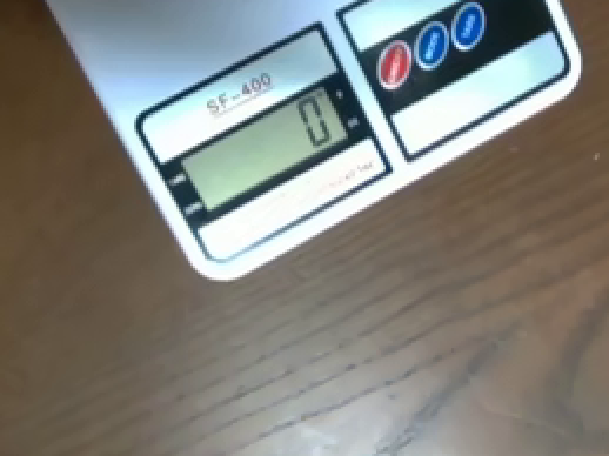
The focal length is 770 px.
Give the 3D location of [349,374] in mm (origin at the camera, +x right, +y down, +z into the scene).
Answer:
(16, 51, 275)

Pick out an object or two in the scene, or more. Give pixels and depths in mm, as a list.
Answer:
- flat scale (476,104): 256 mm

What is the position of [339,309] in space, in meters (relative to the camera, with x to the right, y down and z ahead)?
(0.012, 0.028, 0.272)

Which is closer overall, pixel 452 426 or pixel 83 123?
pixel 83 123

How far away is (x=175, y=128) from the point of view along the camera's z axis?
0.784 ft

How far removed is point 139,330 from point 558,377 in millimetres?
152

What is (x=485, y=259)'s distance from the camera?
27.8 centimetres

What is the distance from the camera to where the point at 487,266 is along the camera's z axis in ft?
0.91

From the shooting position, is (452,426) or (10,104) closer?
(10,104)

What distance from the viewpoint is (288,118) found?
0.805 feet

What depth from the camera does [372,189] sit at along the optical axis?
255 mm

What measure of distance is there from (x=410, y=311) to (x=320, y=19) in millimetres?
107

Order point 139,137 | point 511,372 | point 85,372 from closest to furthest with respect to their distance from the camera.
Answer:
point 139,137 → point 85,372 → point 511,372

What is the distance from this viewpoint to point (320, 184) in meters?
0.25

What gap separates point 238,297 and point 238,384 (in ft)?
0.10

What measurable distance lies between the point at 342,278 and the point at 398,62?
0.255 ft

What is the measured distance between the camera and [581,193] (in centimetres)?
28.1

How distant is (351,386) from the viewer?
0.902ft
